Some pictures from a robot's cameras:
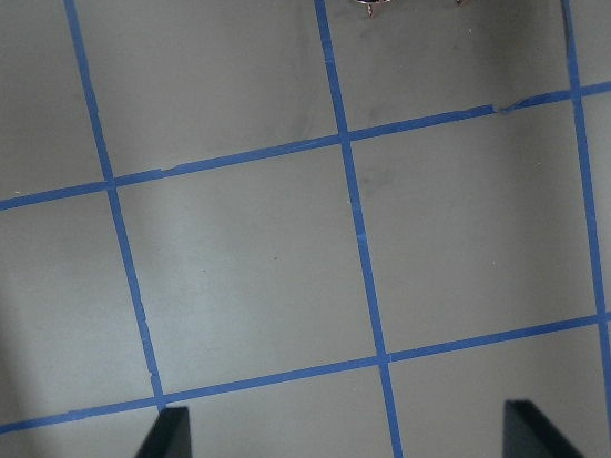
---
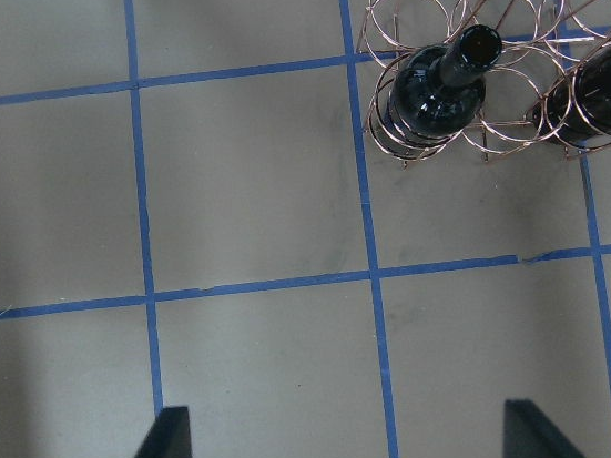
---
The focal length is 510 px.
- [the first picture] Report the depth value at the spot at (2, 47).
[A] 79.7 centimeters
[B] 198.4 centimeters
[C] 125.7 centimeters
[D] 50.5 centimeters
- [D] 50.5 centimeters
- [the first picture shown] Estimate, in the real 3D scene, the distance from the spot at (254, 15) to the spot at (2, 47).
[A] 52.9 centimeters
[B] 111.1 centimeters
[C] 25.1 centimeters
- [C] 25.1 centimeters
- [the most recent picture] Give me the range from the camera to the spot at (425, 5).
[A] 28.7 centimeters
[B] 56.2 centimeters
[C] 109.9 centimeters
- [B] 56.2 centimeters
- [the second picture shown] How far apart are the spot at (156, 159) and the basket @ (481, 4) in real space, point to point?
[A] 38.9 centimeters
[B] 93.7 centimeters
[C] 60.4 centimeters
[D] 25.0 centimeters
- [A] 38.9 centimeters
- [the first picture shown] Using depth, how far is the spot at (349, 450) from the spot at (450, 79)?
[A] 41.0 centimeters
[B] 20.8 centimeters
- [A] 41.0 centimeters
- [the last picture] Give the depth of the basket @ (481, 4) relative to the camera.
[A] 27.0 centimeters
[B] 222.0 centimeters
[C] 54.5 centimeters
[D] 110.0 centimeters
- [C] 54.5 centimeters
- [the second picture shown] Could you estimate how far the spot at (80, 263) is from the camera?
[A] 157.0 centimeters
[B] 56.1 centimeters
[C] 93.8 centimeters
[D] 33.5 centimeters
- [B] 56.1 centimeters
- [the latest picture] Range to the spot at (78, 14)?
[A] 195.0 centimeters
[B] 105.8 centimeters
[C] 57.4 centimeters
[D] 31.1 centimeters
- [C] 57.4 centimeters
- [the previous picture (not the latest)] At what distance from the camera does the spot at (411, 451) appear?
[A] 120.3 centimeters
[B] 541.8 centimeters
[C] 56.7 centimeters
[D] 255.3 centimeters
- [C] 56.7 centimeters
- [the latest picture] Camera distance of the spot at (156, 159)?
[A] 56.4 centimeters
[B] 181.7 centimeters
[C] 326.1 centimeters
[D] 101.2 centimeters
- [A] 56.4 centimeters
